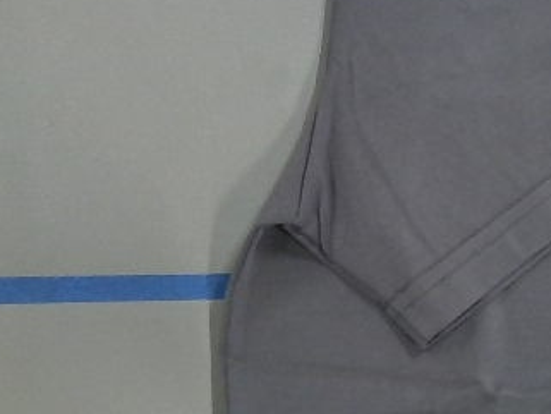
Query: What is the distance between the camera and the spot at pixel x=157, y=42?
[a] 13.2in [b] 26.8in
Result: [a]
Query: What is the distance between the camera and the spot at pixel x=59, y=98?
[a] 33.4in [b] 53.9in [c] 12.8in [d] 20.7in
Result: [c]
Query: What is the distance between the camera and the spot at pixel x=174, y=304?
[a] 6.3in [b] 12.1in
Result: [b]
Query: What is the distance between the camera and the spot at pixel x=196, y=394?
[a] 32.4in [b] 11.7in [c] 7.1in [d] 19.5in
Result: [b]
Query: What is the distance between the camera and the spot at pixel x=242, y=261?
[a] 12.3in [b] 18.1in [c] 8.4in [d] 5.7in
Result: [a]
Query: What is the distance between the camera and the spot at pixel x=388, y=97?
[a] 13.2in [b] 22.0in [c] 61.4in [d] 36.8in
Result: [a]
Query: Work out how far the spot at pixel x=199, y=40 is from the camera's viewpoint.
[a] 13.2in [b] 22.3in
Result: [a]
